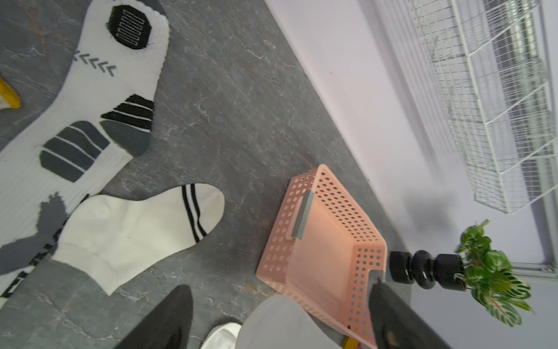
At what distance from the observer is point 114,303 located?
246 mm

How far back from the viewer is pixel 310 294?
1.526 ft

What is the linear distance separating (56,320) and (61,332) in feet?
0.039

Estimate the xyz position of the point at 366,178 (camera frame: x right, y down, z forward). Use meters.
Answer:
(0.294, 0.011, 0.776)

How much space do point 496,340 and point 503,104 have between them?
2.087 ft

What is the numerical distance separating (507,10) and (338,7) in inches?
11.48

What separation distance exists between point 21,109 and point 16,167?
5.3 cm

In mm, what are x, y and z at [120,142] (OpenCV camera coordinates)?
(-185, -35, 265)

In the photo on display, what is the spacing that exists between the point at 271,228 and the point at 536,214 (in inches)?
28.79

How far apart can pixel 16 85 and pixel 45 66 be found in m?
0.031

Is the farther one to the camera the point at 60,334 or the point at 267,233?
the point at 267,233

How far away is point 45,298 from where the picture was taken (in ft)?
0.692

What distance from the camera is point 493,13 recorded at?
394 millimetres

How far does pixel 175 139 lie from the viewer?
1.044ft

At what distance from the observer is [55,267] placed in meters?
0.219

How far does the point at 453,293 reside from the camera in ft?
2.614

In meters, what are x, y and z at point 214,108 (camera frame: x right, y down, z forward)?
(-0.106, -0.102, 0.371)

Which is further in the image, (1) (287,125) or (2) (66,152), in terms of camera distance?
(1) (287,125)

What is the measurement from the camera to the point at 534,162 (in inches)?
20.33

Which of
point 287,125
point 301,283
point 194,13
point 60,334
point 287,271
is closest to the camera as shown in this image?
point 60,334

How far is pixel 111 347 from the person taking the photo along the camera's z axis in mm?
239

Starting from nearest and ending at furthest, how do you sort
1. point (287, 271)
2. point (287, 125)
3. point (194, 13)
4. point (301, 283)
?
point (287, 271) < point (194, 13) < point (301, 283) < point (287, 125)

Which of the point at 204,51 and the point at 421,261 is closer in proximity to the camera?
the point at 204,51
